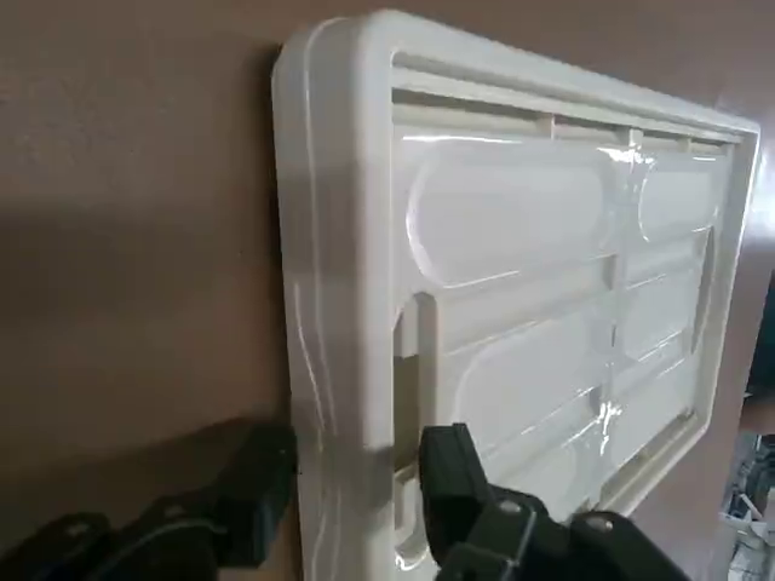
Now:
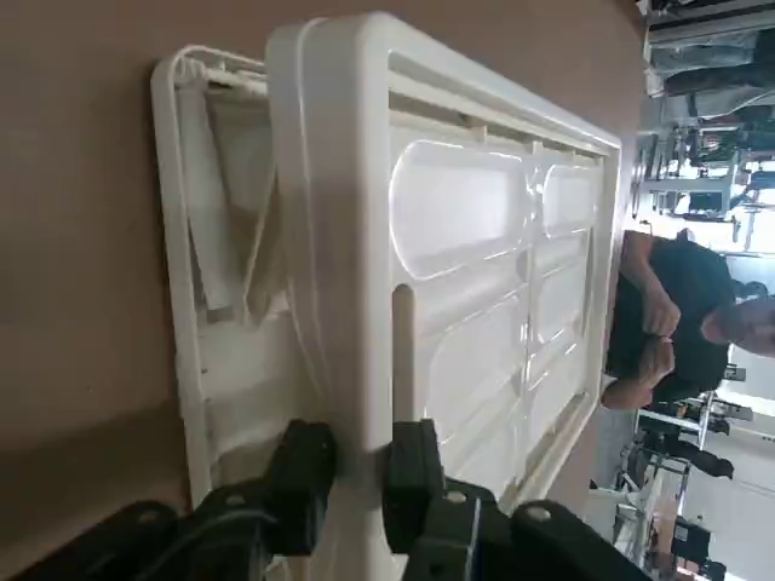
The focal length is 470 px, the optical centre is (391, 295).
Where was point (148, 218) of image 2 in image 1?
[265, 245]
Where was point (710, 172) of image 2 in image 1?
out of view
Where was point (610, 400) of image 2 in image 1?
[744, 420]
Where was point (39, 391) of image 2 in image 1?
[144, 452]
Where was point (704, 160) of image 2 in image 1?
out of view
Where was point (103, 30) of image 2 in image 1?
[220, 19]
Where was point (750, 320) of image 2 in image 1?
out of view
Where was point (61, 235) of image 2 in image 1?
[169, 271]
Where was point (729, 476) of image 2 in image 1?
out of view
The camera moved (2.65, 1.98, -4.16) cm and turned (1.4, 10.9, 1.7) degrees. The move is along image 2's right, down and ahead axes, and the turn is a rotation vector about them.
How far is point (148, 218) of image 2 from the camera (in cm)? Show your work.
Same point in image 1: (265, 245)
Lens distortion: small
With the camera's turn undone = (265, 245) rotated by (-1.4, -10.9, -1.7) degrees = (162, 259)
Parallax in y = 259 - 218 = 41 px
Pixels from centre = 259 - 295 = -36 px
Depth = (focal length * move down - pixels from centre * move ahead) / parallax = (470 * 1.98 - (-36) * (-4.16)) / 41 = (930.6 - 149.76) / 41 = 780.84 / 41 = 19.0 cm
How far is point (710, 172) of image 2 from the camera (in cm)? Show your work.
Same point in image 1: out of view, so can't triangulate
Estimated depth ~ 546.3 cm
